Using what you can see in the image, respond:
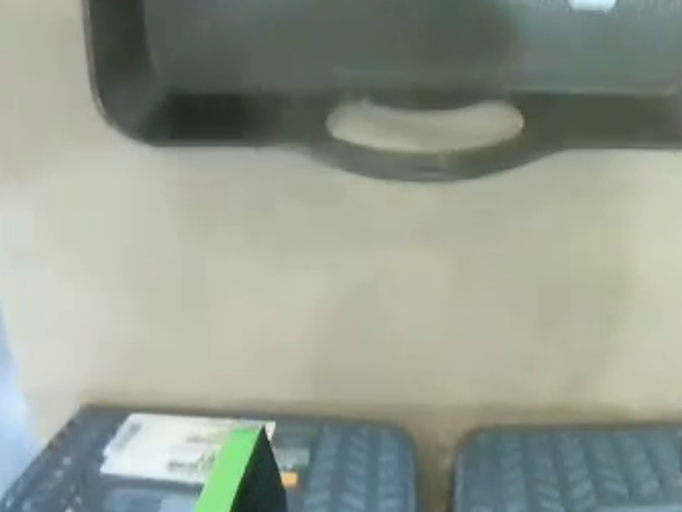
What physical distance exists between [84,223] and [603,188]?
0.258 m

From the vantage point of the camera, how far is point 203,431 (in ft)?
1.258

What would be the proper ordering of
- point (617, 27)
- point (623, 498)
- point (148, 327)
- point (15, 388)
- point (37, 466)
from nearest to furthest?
point (617, 27) → point (623, 498) → point (37, 466) → point (148, 327) → point (15, 388)

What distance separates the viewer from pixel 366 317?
0.371 m

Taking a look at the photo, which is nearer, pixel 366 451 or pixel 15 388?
pixel 366 451

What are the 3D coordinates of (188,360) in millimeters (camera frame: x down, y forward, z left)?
(56, 394, 83)

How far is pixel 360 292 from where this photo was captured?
36.6cm

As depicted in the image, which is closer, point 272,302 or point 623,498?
point 623,498

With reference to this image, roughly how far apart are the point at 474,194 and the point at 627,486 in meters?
0.160

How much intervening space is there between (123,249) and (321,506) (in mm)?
162

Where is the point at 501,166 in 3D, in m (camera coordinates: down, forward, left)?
(-0.036, 0.295, -0.065)

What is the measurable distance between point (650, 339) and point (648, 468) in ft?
0.220

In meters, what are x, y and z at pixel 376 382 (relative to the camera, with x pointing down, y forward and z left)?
(0.067, 0.386, -0.018)

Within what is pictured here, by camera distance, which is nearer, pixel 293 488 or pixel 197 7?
pixel 197 7

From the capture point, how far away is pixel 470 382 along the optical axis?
380 millimetres

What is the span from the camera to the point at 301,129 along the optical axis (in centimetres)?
31.3

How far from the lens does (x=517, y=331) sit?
0.365 meters

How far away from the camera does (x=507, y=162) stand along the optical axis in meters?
0.294

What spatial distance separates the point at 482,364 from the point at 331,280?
89mm

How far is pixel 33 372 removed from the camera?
41.3 cm

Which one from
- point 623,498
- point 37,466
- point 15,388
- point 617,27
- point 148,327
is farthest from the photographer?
point 15,388

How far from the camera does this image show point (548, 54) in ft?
0.996

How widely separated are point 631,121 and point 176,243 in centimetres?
22.4
